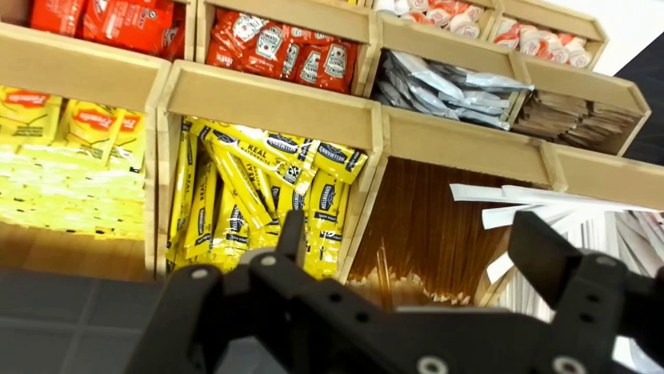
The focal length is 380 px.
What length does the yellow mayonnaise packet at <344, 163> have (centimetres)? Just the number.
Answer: 4
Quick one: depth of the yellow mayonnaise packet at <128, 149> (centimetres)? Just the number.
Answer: 34
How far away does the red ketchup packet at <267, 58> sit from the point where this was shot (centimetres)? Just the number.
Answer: 38
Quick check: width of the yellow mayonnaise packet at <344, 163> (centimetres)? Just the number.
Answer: 3
